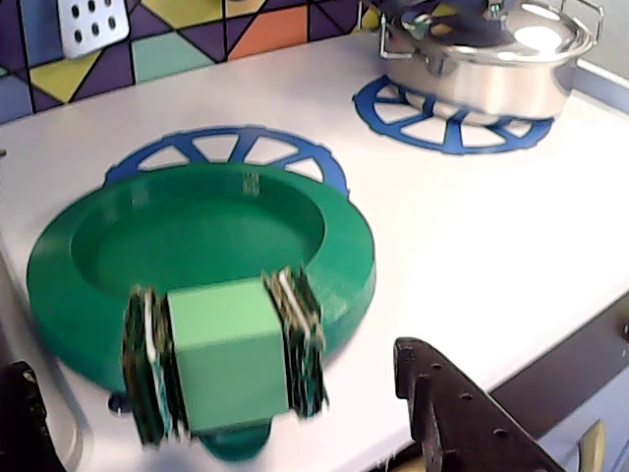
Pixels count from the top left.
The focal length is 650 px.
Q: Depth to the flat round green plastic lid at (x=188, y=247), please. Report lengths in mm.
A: ~219 millimeters
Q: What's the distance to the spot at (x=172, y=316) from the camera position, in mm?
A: ~130 millimeters
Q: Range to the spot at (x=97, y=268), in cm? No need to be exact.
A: ~21 centimeters
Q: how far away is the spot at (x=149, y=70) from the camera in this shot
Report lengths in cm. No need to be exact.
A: ~38 centimeters
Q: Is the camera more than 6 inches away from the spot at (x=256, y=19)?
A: yes
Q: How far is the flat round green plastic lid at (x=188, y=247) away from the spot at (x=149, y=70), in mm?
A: ~197 millimeters
